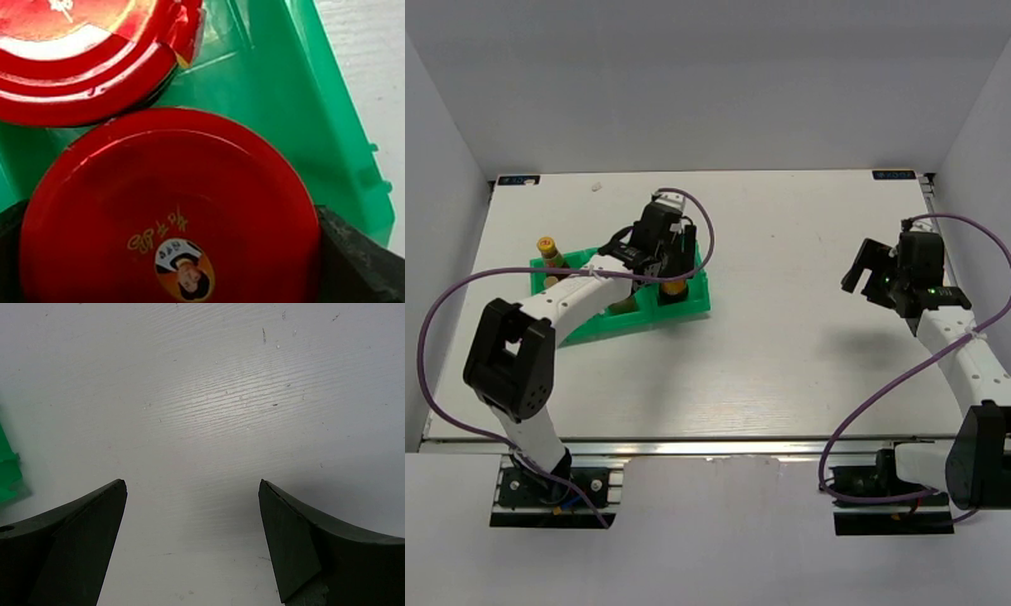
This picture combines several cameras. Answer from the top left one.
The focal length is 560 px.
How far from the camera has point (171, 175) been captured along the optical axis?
4.58 inches

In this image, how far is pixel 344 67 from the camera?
25.9 centimetres

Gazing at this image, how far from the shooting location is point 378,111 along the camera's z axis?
0.859 ft

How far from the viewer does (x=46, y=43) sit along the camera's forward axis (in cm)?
11.2

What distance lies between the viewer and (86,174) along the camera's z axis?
0.11 m

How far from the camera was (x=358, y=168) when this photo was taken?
0.18 m

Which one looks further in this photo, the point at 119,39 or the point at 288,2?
the point at 288,2

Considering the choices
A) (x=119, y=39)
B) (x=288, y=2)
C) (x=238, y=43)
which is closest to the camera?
(x=119, y=39)

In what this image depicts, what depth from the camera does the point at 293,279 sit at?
0.389 ft

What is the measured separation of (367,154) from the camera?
0.597ft

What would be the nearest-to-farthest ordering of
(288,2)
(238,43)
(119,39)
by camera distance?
(119,39)
(288,2)
(238,43)

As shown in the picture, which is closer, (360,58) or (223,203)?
(223,203)

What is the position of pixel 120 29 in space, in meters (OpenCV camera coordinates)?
(-0.017, -0.025, 0.113)

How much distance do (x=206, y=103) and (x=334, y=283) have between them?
0.490ft

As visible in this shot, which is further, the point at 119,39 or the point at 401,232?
the point at 401,232

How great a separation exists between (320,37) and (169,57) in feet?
0.26

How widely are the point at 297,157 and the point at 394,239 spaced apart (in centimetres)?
6.9

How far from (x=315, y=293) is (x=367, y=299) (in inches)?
1.24

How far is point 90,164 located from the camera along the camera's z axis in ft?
0.38

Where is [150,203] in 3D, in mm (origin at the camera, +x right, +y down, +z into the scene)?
(-11, 11, 117)

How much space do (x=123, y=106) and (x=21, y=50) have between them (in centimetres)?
2.3

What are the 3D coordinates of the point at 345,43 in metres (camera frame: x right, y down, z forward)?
(0.066, -0.050, 0.259)

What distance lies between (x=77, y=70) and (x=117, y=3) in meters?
0.02
